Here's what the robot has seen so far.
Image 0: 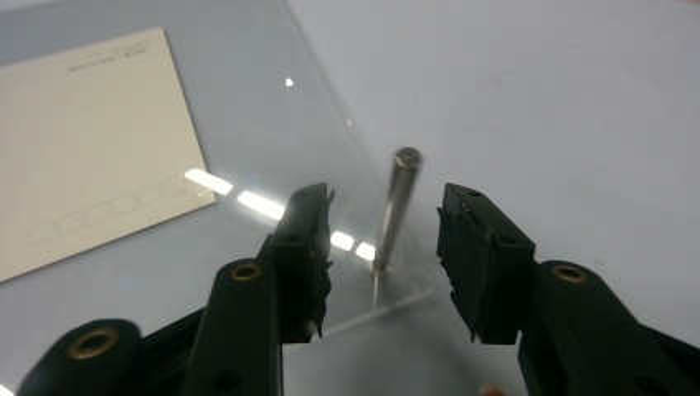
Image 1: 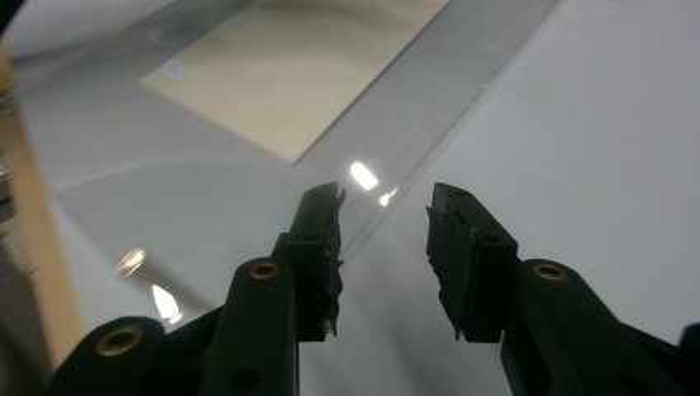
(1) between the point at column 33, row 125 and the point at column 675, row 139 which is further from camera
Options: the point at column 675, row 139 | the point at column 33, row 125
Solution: the point at column 33, row 125
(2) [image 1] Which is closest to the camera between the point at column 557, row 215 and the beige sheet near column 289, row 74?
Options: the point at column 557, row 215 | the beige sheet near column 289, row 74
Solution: the point at column 557, row 215
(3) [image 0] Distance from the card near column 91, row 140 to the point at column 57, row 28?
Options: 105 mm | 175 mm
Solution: 105 mm
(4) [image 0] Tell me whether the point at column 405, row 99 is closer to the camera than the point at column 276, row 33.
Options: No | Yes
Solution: Yes
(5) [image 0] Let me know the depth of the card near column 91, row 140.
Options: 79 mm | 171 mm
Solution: 171 mm
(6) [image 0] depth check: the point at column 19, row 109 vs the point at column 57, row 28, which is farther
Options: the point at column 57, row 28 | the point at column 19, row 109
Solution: the point at column 57, row 28
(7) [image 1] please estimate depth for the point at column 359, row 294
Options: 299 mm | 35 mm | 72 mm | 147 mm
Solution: 147 mm
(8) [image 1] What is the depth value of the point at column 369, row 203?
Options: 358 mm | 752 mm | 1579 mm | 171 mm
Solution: 171 mm
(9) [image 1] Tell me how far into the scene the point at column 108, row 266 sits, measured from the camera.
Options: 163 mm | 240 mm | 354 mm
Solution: 163 mm
